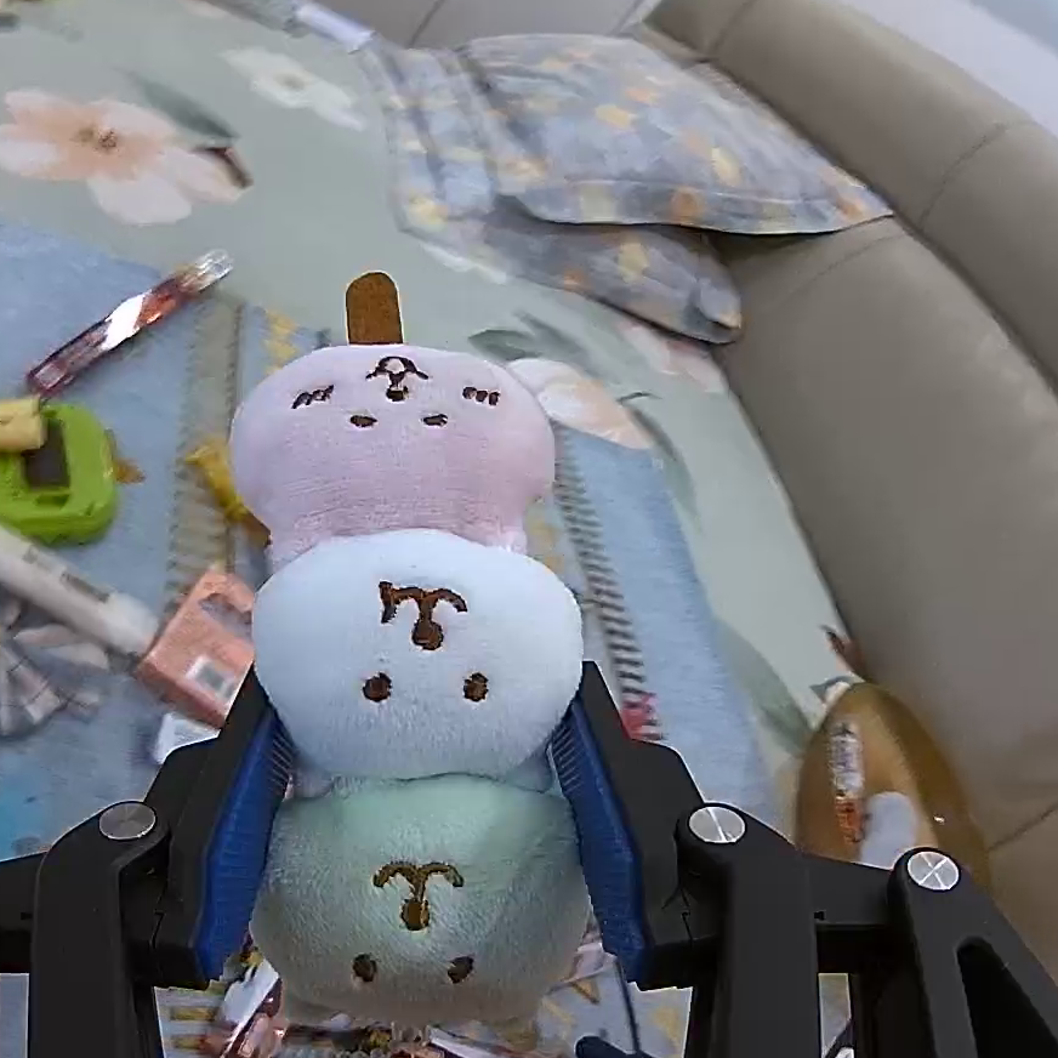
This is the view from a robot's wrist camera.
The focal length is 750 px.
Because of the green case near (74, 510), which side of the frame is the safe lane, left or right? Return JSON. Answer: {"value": "right"}
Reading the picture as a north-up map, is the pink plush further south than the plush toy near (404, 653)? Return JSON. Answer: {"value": "no"}
